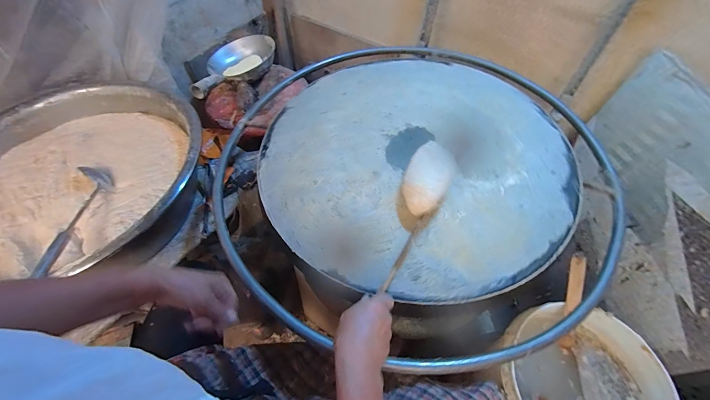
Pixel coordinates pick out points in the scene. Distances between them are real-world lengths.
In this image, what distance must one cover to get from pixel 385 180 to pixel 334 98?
275mm

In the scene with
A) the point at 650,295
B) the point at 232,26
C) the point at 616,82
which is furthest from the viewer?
the point at 232,26

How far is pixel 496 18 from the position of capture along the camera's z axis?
0.864 m

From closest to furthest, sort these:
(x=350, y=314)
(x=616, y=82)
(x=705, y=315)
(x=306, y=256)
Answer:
(x=350, y=314), (x=306, y=256), (x=705, y=315), (x=616, y=82)

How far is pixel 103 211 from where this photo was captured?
72.6 centimetres

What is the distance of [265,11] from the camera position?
4.097 ft

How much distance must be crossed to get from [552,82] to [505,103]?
0.298m

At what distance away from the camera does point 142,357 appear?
10.40 inches

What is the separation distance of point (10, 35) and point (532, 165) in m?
1.239

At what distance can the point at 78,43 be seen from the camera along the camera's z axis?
0.849 metres

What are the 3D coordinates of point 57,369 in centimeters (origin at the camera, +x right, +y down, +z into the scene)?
(-20.2, 11.5, 21.6)

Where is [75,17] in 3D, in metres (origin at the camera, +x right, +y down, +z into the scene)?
(-0.734, -0.480, 0.834)

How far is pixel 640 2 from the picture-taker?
68.0 centimetres

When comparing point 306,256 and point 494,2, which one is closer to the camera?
point 306,256

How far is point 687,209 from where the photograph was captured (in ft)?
2.103

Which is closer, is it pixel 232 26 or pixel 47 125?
pixel 47 125

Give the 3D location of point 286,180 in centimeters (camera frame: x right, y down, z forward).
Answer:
(-13.6, -3.8, 62.1)

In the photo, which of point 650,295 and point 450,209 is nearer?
point 450,209

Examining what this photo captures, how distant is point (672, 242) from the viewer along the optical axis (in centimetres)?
66.3

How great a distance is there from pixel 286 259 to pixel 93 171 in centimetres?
69.6

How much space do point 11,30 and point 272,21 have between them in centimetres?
78.4

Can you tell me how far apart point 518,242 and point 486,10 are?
2.253ft

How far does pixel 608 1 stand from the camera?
2.307 ft
